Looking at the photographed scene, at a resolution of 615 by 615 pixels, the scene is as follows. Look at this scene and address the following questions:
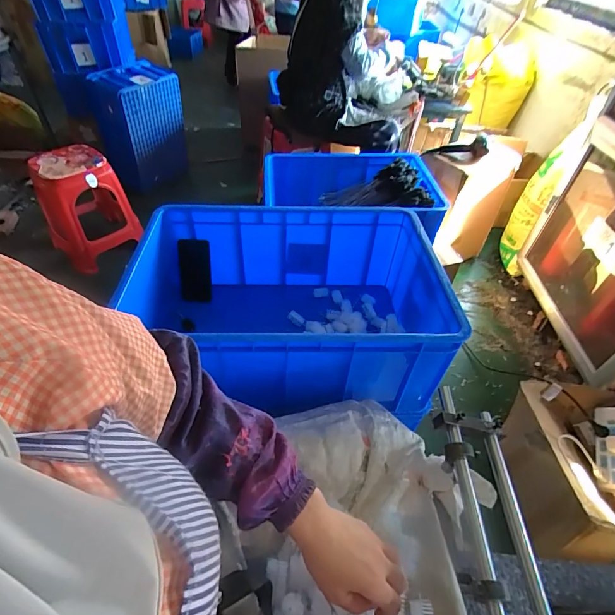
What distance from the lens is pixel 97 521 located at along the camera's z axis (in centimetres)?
15.7

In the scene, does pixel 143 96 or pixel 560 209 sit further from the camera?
pixel 143 96

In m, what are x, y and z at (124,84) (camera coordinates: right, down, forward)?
(-1.028, -1.244, 1.994)

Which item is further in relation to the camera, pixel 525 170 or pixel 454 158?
pixel 525 170

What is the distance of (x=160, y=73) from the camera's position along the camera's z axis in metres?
2.097

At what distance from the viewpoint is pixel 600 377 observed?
1.195 metres

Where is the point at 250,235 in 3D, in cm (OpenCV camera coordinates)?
(-14.7, -18.4, 93.5)

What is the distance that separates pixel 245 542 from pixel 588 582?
42.7 centimetres

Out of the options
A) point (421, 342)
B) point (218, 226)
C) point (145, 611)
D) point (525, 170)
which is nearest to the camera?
point (145, 611)

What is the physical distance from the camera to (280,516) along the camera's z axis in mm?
366

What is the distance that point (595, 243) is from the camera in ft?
4.254

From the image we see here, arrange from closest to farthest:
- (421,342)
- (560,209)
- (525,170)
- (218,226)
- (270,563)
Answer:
(270,563) → (421,342) → (218,226) → (560,209) → (525,170)

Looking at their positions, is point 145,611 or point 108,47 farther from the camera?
point 108,47

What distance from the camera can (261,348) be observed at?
61.3 centimetres

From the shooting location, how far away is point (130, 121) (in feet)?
7.073

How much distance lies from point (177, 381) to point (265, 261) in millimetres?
662

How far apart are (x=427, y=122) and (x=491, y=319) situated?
1.043 meters

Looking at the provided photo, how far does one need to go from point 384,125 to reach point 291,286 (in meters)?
1.024

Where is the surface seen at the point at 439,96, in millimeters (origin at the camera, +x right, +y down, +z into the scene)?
(580, -934, 1636)

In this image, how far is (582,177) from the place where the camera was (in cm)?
151.3

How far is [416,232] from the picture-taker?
33.04 inches

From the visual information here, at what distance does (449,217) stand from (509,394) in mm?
753

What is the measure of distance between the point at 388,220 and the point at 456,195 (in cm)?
81.1
